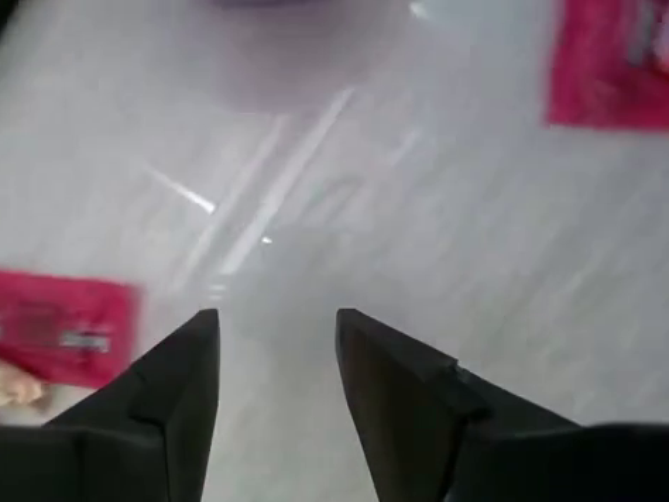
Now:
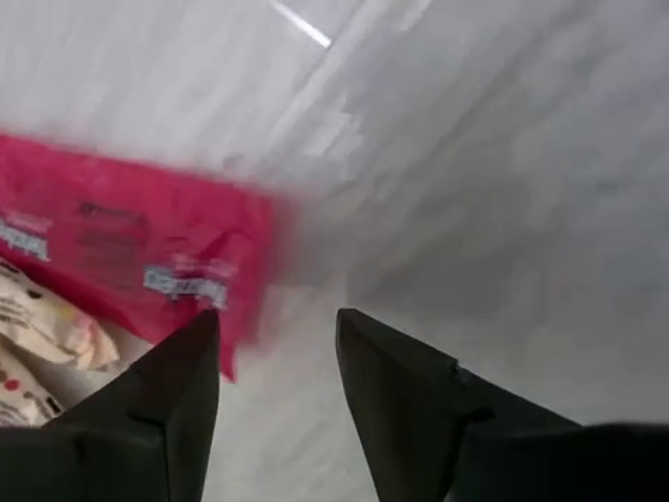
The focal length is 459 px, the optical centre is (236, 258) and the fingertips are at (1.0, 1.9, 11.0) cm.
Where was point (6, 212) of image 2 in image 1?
out of view
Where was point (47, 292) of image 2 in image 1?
out of view
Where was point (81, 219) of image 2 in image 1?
[21, 311]
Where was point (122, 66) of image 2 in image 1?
[57, 226]
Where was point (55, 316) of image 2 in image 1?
[2, 373]
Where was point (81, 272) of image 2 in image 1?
[19, 343]
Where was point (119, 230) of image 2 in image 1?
[44, 314]
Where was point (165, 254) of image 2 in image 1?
[73, 324]
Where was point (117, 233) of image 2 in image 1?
[44, 316]
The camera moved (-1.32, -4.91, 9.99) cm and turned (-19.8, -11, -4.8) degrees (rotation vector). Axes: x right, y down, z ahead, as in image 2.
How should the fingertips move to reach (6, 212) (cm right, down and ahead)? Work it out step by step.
In image 1: out of view, so can't triangulate
Depth ≈ 13.6 cm
Right of the camera = (x − centre x) × depth / focal length = (6 − 236) × 13.6 / 459 = -6.8 cm
Down from the camera = (y − centre y) × depth / focal length = (212 − 258) × 13.6 / 459 = -1.4 cm
Offset = (right, down, depth) − fingertips = (-6.8, -1.4, 13.6) − (1.0, 1.9, 11.0) = (-7.8, -3.3, 2.6) cm
Between the fingers? no
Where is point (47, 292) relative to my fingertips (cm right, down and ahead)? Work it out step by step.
In image 1: out of view, so can't triangulate
Depth ≈ 13.8 cm
Right of the camera = (x − centre x) × depth / focal length = (47 − 236) × 13.8 / 459 = -5.7 cm
Down from the camera = (y − centre y) × depth / focal length = (292 − 258) × 13.8 / 459 = 1.0 cm
Offset = (right, down, depth) − fingertips = (-5.7, 1.0, 13.8) − (1.0, 1.9, 11.0) = (-6.7, -0.9, 2.8) cm
Between the fingers? no
